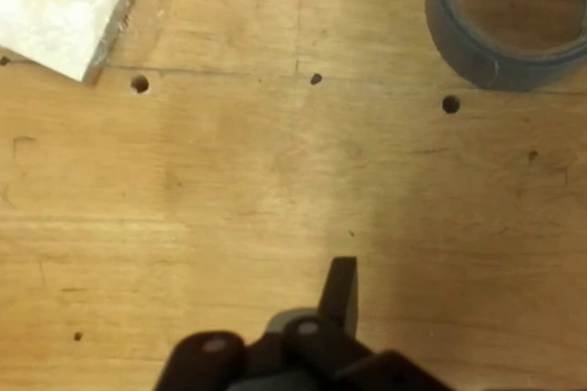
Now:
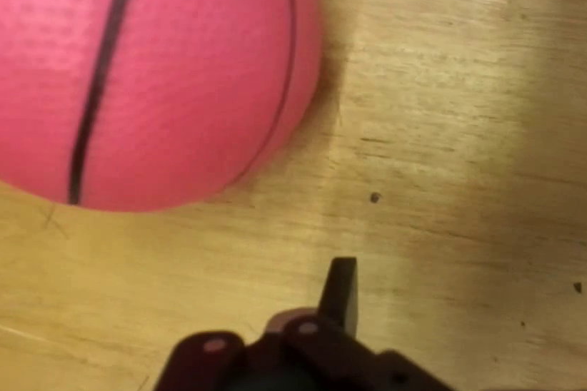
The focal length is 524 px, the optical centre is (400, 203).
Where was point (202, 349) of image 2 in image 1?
on the gripper
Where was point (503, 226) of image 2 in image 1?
hidden
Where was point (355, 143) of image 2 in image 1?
[57, 294]
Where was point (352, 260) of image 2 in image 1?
on the gripper
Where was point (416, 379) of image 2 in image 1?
on the gripper
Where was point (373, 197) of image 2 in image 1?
[77, 338]
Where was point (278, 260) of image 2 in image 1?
out of view
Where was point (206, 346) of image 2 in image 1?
on the gripper
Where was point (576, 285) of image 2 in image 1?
hidden
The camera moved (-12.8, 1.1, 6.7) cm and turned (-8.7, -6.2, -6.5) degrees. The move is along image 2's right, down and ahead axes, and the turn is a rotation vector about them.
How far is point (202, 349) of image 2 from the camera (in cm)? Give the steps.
In image 1: it moves with the camera, so can't triangulate
Depth ≈ 10.4 cm
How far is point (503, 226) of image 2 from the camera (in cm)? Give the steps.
In image 1: hidden, so can't triangulate
Depth ≈ 21.9 cm
